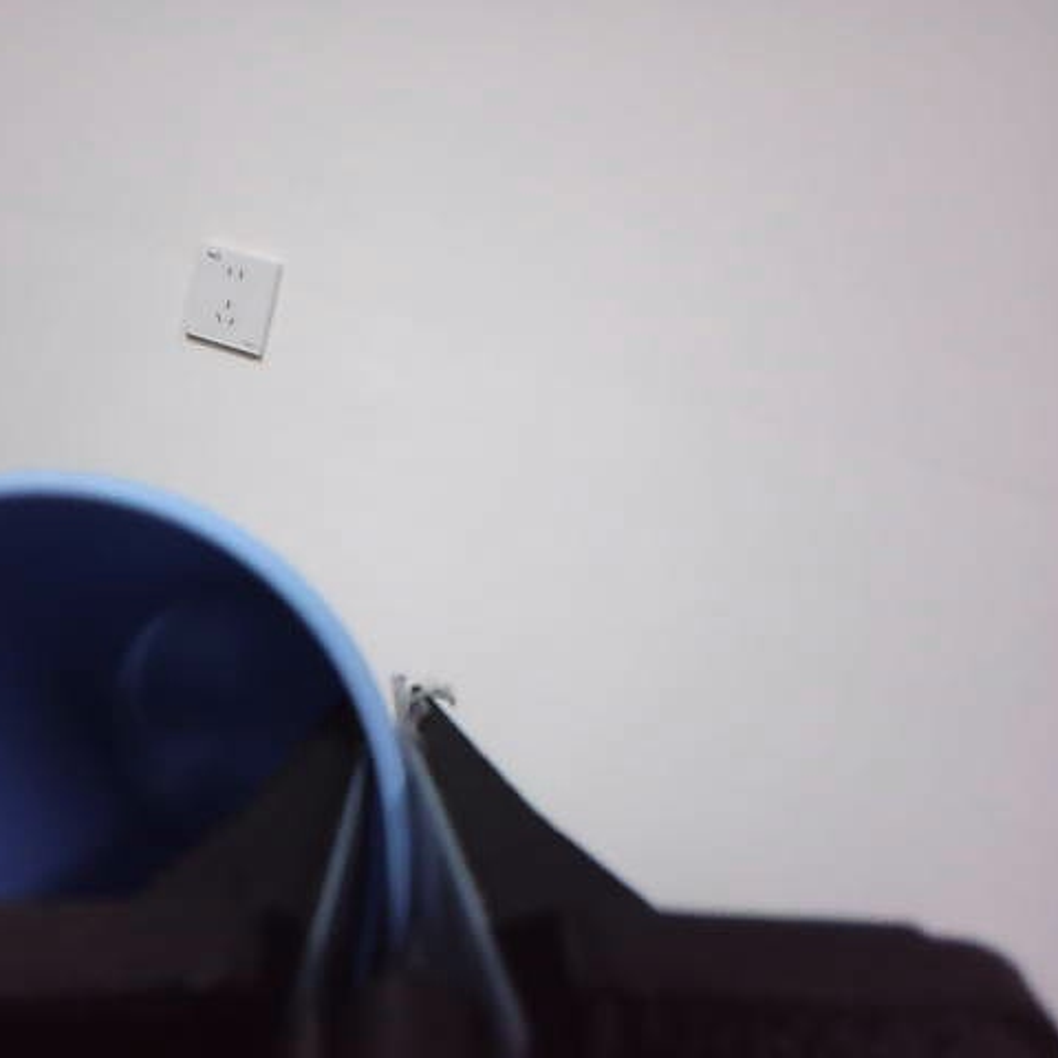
Operator: open gripper how much for the wall socket? No need to be exact.
Robot: Approx. 8 centimetres
Operator: What is the distance between the camera and the blue cup? No need to be exact.
Robot: Approx. 17 centimetres
Operator: distance camera the wall socket
No need to be exact.
Robot: Approx. 93 centimetres
